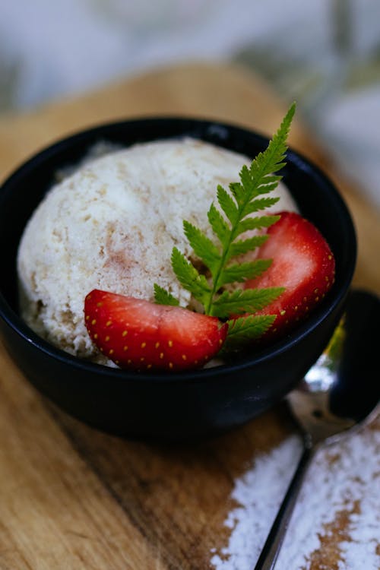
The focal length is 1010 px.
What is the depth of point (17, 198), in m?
0.331
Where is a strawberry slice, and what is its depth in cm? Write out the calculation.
Pixel: (151, 333)
Opposite edges: (86, 318), (220, 348)
Span in the image = sqrt((220 - 86)^2 + (348 - 318)^2) = 137 px
True span ≈ 3.7 cm
Depth = focal length * true span / span in the image = 1010 * 3.7 / 137 = 27.3 cm
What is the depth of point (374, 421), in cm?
32.7
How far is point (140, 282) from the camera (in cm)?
29.2
